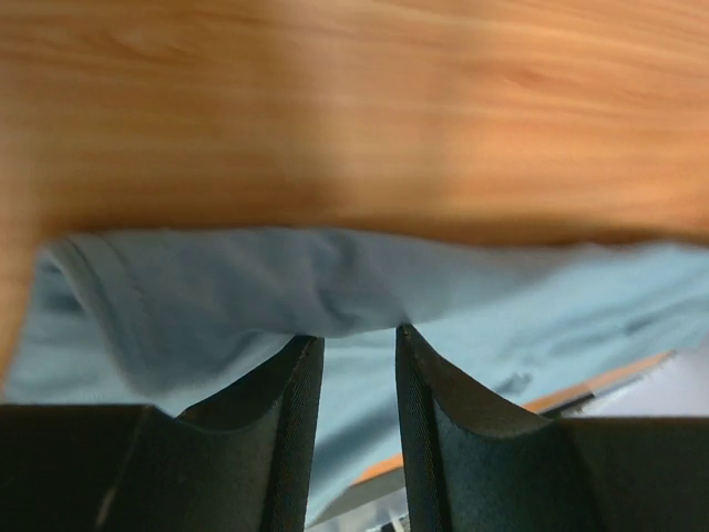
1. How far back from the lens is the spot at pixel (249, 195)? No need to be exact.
10 cm
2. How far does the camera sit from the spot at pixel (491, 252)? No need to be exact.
17 cm
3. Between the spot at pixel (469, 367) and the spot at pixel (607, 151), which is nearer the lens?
the spot at pixel (607, 151)
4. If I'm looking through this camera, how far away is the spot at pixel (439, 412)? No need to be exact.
7 cm
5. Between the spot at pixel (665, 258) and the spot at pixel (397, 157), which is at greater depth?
the spot at pixel (665, 258)
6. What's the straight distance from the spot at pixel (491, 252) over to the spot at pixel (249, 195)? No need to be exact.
10 cm
